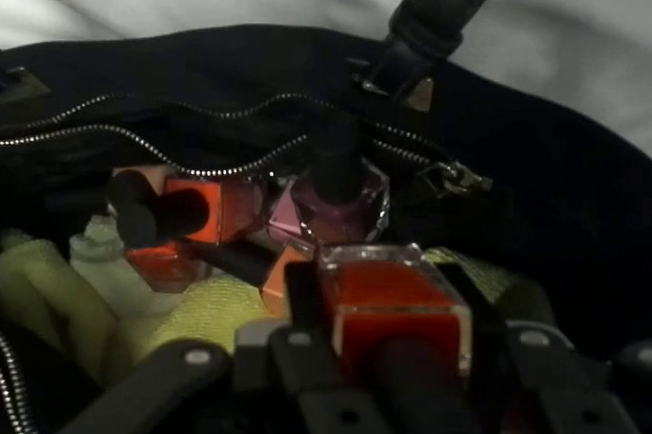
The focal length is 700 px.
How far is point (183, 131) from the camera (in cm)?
27.0
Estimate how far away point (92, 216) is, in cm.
33.5
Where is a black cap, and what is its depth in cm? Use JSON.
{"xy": [158, 219], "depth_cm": 24.6}
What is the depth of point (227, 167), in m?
0.270
